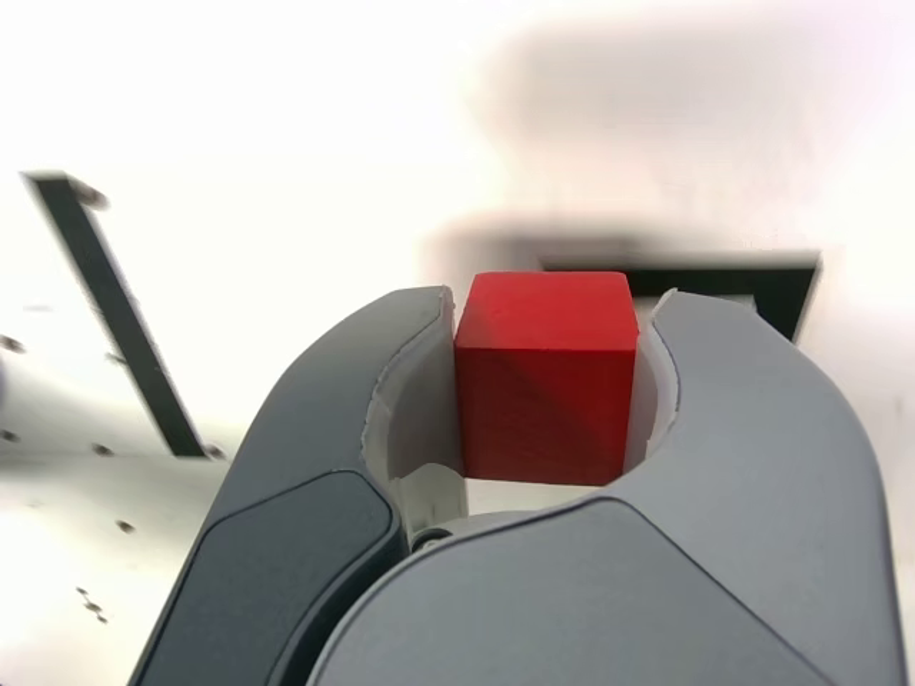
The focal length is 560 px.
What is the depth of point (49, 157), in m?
0.201
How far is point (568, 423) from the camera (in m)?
0.117
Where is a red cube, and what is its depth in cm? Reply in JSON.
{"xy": [561, 365], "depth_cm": 11.2}
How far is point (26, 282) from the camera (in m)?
0.234
